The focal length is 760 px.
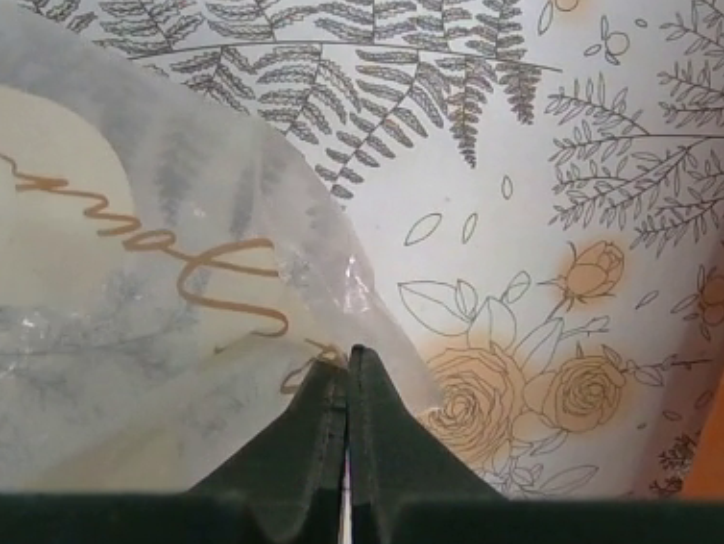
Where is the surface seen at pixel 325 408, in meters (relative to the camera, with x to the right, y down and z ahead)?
(-0.005, 0.020, 0.109)

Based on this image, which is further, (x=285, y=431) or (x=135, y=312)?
(x=135, y=312)

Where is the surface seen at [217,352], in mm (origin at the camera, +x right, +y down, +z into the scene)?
(-39, 22, 202)

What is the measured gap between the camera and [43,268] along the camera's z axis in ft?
0.624

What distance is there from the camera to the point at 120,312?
0.643ft

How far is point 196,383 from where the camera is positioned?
0.203 metres

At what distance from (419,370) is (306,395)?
0.349ft

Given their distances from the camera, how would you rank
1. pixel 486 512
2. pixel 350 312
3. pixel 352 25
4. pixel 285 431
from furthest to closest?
1. pixel 350 312
2. pixel 352 25
3. pixel 285 431
4. pixel 486 512

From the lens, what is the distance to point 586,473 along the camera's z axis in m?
0.245

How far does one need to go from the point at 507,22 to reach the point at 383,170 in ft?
0.164

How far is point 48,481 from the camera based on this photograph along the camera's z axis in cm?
20.0

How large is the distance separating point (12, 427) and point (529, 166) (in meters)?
0.155

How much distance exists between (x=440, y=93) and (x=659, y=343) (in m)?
0.108

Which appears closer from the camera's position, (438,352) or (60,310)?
(60,310)

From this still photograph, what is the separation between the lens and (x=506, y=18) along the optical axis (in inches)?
7.69

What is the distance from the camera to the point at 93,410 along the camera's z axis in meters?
0.199

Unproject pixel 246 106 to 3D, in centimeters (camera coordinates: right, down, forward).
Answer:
(-2.9, -4.1, 18.6)

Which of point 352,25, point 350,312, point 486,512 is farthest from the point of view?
point 350,312

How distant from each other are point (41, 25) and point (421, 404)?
0.140 metres

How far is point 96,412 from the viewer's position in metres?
0.200

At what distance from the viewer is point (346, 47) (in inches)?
7.40

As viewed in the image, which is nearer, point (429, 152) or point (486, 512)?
point (486, 512)

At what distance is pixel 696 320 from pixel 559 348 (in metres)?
0.047
